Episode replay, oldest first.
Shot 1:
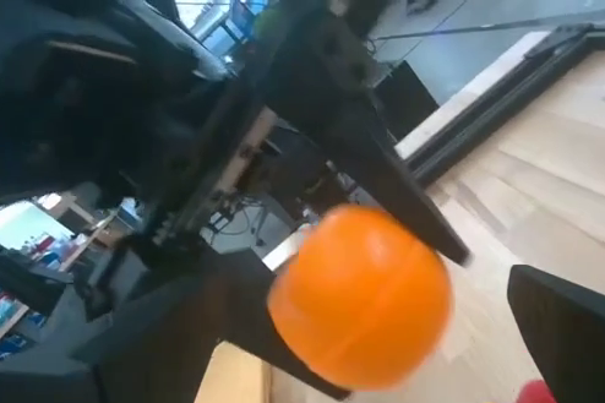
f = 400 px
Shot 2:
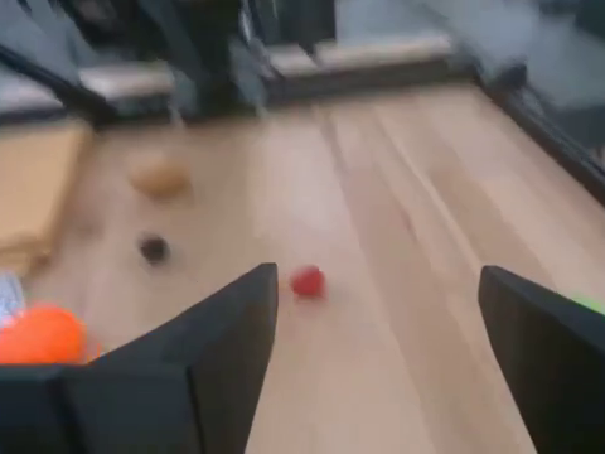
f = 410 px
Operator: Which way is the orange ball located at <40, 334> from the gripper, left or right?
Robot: Left.
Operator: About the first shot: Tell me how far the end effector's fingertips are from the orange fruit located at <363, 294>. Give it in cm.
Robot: Around 0.5 cm.
